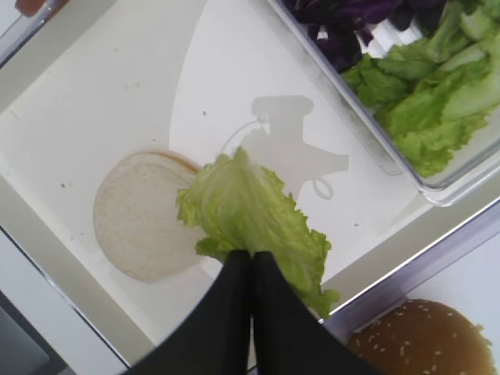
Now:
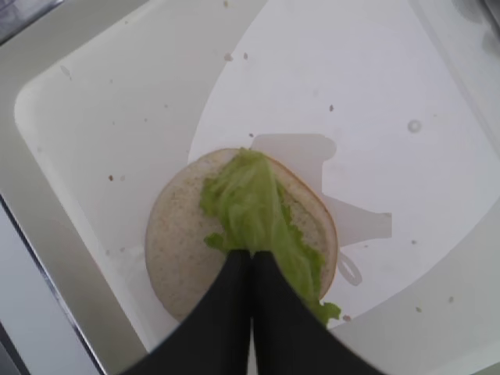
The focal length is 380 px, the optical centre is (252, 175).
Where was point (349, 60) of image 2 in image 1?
[211, 76]
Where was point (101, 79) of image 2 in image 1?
[40, 116]
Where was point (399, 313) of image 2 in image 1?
hidden
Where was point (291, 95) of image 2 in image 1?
[177, 107]
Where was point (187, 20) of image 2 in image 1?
[93, 64]
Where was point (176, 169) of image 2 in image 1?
[108, 172]
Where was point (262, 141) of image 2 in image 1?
[163, 142]
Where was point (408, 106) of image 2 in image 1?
[256, 103]
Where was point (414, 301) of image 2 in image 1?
hidden
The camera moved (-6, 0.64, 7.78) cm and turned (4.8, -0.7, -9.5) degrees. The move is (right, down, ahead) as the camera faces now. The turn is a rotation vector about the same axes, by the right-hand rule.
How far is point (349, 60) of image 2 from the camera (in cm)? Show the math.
Match in image 1: (211, 76)
Lens distortion: small
Without the rotation = (211, 76) rotated by (-4.8, 0.7, 9.5) degrees = (230, 104)
Disparity in x = 230 - 349 = -119 px
Pixels from centre = 230 - 252 = -22 px
Depth = (focal length · move right - pixels from centre · move ahead) / disparity = (380 · (-6) - (-22) · 7.78) / (-119) = (-2280 - (-171.16)) / (-119) = -2108.84 / (-119) = 17.7 cm
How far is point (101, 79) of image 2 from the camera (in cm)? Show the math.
Match in image 1: (40, 116)
Lens distortion: small
Without the rotation = (40, 116) rotated by (-4.8, 0.7, 9.5) degrees = (59, 115)
Disparity in x = 59 - 101 = -42 px
Pixels from centre = 59 - 252 = -193 px
Depth = (focal length · move right - pixels from centre · move ahead) / disparity = (380 · (-6) - (-193) · 7.78) / (-42) = (-2280 - (-1501.54)) / (-42) = -778.46 / (-42) = 18.5 cm
